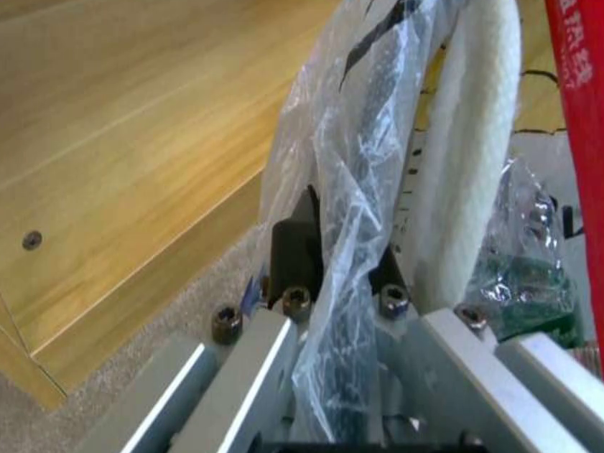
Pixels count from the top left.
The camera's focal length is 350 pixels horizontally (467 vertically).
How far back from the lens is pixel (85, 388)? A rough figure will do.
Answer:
Estimated at 319 millimeters.
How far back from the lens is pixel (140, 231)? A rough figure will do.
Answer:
Estimated at 307 millimeters.
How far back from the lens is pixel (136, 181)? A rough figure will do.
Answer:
Estimated at 328 millimeters.
